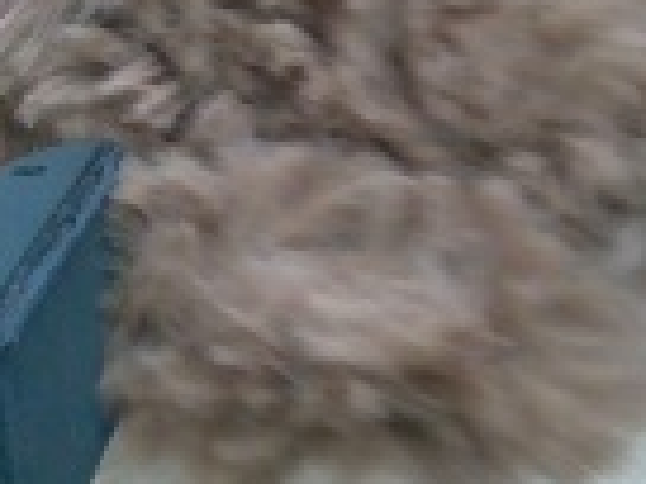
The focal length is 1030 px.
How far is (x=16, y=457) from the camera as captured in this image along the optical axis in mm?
79

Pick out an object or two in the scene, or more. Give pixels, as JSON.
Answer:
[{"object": "bear", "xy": [391, 306]}]

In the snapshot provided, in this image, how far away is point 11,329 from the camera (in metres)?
0.077

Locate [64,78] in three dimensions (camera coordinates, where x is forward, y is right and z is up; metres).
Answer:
(0.117, -0.029, 0.019)

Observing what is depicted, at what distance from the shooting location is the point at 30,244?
8.6 cm

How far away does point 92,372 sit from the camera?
99 millimetres

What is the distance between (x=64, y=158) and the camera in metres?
0.102

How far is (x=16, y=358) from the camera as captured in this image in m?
0.078

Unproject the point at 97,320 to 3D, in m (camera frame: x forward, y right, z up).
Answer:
(0.101, -0.022, -0.008)

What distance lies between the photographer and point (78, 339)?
9.4 centimetres

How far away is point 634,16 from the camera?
0.109m
